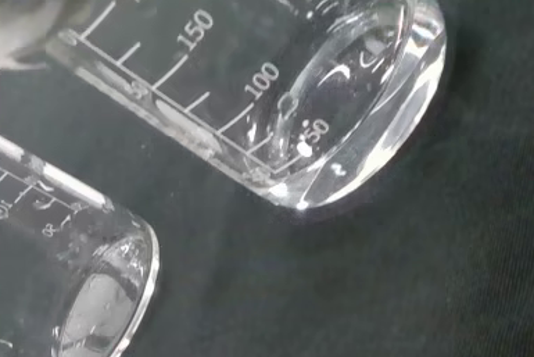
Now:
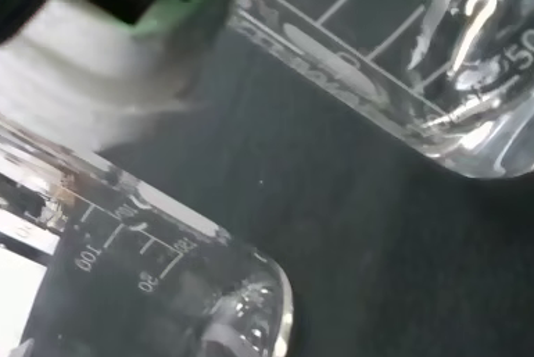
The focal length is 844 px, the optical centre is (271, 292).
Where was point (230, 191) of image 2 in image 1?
[117, 134]
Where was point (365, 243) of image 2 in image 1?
[217, 216]
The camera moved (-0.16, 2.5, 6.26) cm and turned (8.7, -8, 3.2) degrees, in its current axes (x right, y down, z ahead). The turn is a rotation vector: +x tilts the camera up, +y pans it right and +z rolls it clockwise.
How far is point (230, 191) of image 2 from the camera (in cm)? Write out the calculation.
In image 1: (117, 134)
Lens distortion: small
Without the rotation = (117, 134) rotated by (-8.7, 8, -3.2) degrees = (233, 271)
Parallax in y = 271 - 191 = 80 px
Pixels from centre = 271 - 292 = -21 px
Depth = (focal length × move down - pixels from centre × move ahead) / parallax = (844 × 2.5 - (-21) × 6.26) / 80 = (2110 - (-131.46)) / 80 = 2241.46 / 80 = 28.0 cm
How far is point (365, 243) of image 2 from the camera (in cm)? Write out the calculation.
In image 1: (217, 216)
Lens distortion: small
Without the rotation = (217, 216) rotated by (-8.7, 8, -3.2) degrees = (335, 344)
Parallax in y = 344 - 243 = 101 px
Pixels from centre = 344 - 292 = 52 px
Depth = (focal length × move down - pixels from centre × move ahead) / parallax = (844 × 2.5 - 52 × 6.26) / 101 = (2110 - 325.52) / 101 = 1784.48 / 101 = 17.7 cm
